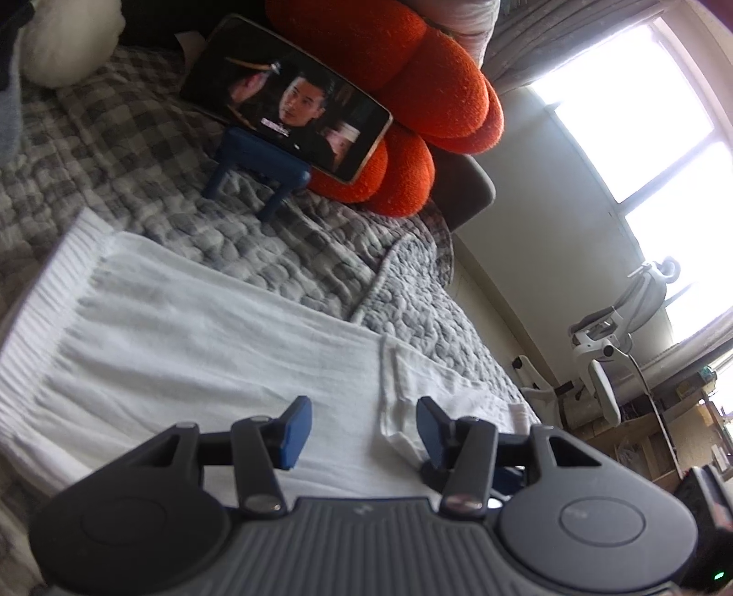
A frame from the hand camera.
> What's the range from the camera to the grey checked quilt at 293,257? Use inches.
10.4 inches.
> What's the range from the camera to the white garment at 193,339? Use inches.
6.1 inches.
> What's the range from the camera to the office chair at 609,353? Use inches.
49.2 inches.
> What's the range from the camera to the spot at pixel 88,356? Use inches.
4.4 inches.
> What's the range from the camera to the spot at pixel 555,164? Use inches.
64.5 inches.
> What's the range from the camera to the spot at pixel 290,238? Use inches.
10.6 inches.
